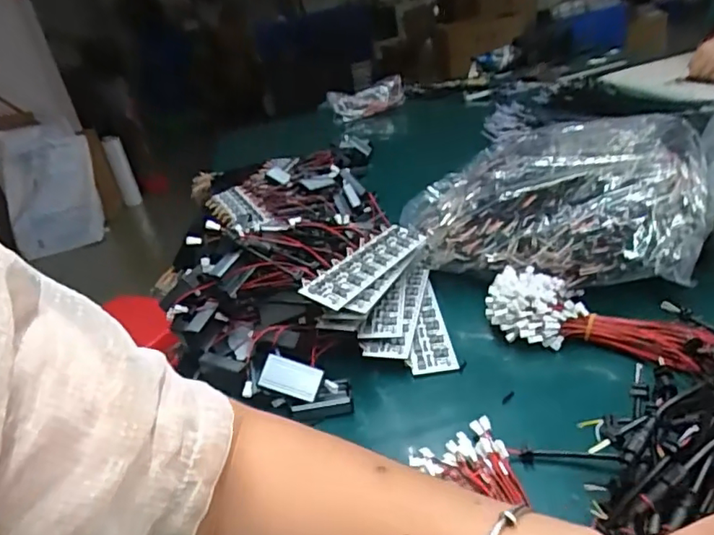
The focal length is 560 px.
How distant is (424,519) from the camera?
0.247 m

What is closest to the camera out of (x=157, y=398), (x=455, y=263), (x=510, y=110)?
(x=157, y=398)

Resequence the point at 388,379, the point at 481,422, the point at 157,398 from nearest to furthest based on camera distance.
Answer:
the point at 157,398 → the point at 481,422 → the point at 388,379

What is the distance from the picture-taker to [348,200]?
0.824 m

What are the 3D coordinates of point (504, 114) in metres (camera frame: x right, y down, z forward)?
(0.281, -0.291, 1.055)

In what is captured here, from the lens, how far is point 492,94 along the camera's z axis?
130.8cm

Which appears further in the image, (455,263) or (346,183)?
(346,183)

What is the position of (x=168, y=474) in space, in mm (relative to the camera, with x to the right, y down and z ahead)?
(-84, 92, 249)

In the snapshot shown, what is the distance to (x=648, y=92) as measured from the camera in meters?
1.100

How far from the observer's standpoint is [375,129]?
1.500 metres

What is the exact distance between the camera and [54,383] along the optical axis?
0.218m

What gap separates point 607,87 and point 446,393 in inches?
38.19

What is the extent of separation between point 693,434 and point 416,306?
0.970ft

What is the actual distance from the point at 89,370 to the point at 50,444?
0.033m

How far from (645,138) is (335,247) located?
348mm

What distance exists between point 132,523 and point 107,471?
2.9cm

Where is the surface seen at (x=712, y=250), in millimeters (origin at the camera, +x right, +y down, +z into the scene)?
(336, -16, 523)

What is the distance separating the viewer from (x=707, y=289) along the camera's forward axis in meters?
0.546

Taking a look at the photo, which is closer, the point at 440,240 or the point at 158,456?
the point at 158,456

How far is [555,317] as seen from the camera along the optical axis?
0.483 m

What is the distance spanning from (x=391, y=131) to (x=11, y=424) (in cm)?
137.6

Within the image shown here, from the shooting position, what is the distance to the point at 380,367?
49.6 centimetres

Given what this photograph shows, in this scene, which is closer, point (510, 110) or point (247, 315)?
point (247, 315)
